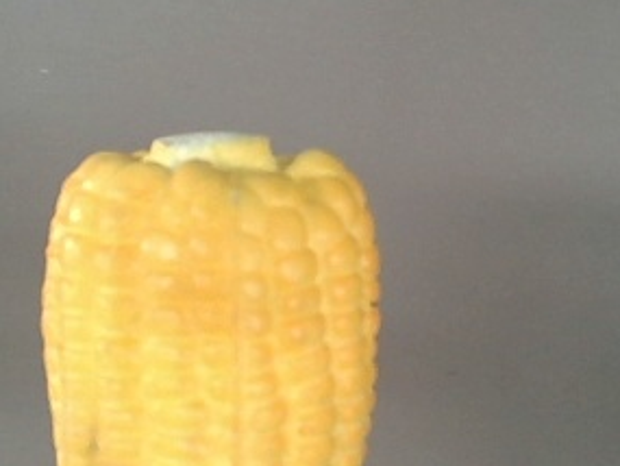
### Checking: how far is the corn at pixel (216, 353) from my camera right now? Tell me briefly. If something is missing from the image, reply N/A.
Roughly 11.5 centimetres from the viewpoint.

